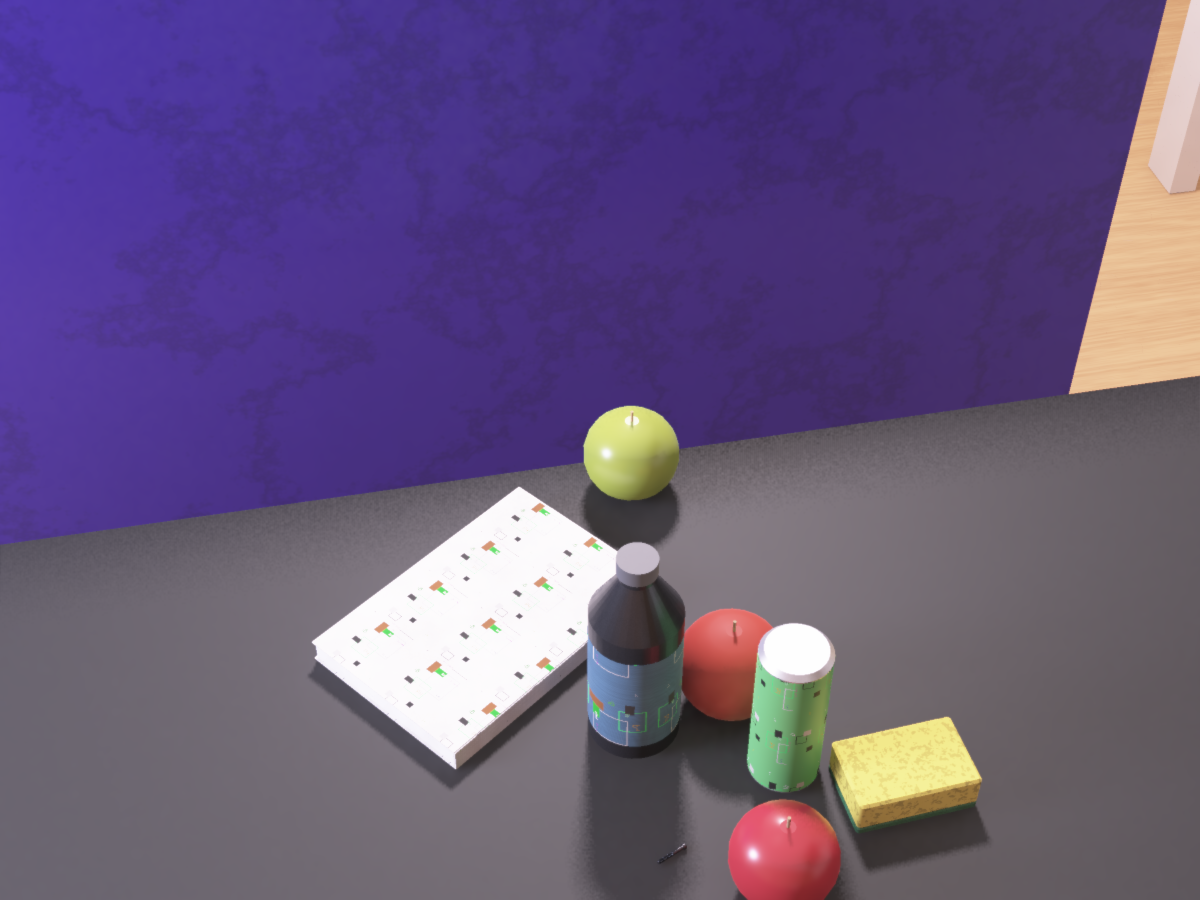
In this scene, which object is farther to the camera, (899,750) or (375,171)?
(375,171)

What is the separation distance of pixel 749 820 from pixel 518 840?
0.17 m

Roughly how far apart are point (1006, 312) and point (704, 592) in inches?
26.02

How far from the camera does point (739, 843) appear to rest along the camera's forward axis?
1.18 m

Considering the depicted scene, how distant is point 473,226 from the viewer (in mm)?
1688

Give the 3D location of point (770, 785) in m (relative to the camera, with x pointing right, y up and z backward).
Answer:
(0.124, -0.243, -1.274)

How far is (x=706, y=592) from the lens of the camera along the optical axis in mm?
1422

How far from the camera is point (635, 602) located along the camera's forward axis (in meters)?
1.21

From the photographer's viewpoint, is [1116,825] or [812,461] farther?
[812,461]

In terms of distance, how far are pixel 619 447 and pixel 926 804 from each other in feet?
1.27

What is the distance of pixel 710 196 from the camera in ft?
5.65

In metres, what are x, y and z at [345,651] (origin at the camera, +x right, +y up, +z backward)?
(-0.196, -0.155, -1.351)

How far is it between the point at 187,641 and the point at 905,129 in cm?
84.4

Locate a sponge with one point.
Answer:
(904, 774)

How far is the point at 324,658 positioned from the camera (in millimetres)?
1363

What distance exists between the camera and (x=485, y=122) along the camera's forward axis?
1.61 meters

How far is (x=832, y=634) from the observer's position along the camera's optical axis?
139.0 centimetres

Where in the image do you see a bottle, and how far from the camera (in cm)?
[635, 657], 122.2 cm

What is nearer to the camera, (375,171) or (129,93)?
(129,93)
